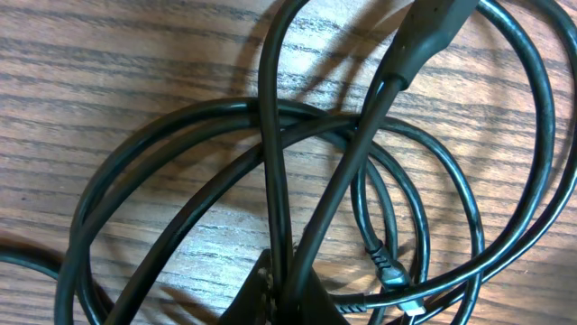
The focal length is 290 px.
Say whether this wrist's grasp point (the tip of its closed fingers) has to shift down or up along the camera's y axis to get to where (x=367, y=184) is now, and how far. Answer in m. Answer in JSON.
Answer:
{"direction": "up", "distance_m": 0.025}

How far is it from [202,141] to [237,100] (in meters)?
0.017

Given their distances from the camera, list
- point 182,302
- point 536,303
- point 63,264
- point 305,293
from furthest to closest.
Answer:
point 536,303 → point 182,302 → point 63,264 → point 305,293

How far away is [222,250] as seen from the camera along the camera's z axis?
11.1 centimetres

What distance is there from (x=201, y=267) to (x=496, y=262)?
0.121 metres

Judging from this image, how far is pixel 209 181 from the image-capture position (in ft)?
0.321

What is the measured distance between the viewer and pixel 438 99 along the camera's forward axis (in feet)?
0.361

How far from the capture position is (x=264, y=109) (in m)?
0.088

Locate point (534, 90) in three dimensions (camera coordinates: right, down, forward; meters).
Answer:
(0.090, -0.027, 0.106)

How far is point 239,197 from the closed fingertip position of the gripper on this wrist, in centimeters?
3.0

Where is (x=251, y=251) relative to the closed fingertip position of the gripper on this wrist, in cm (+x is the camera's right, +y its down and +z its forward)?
(-1.4, 0.1, 1.9)

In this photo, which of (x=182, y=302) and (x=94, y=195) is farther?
(x=182, y=302)

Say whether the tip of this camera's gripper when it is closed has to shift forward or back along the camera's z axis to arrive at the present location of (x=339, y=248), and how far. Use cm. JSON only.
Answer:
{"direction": "forward", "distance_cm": 2.6}

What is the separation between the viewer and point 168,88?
0.092m

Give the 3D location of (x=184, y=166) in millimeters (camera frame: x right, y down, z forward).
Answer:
(-36, 1, 100)

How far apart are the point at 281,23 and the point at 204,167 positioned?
5.3 centimetres

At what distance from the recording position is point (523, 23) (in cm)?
10.7

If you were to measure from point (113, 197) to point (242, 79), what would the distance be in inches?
2.17

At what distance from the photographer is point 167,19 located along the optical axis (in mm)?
87

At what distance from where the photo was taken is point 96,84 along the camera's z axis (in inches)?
3.46

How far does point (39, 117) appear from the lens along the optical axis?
0.088 meters

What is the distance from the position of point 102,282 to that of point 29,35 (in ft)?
0.273

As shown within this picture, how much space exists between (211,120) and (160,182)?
28 millimetres

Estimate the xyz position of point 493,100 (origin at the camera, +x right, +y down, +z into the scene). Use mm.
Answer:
(81, -25, 114)

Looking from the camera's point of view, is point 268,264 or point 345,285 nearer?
point 268,264

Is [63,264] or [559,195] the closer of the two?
[63,264]

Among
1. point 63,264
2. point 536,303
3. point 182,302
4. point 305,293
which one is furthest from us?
point 536,303
